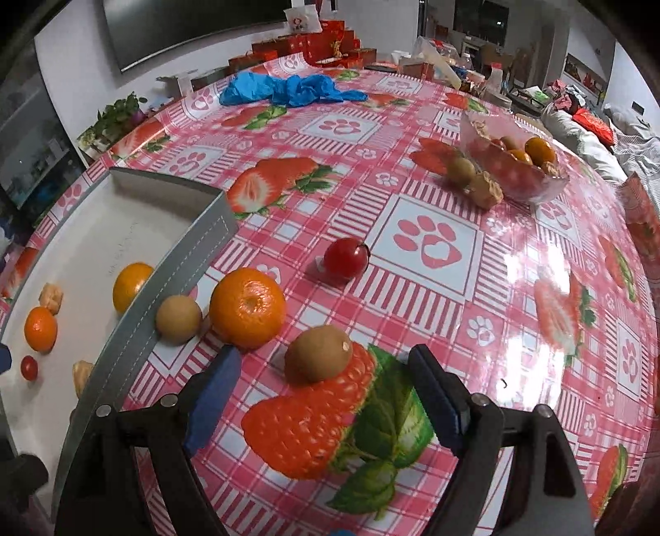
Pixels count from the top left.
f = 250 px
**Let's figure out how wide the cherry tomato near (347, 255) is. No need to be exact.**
~0.02 m.

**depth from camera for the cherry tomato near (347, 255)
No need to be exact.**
~0.13 m.

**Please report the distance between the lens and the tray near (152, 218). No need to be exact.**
~0.18 m.

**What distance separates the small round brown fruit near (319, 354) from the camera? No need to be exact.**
~0.10 m.

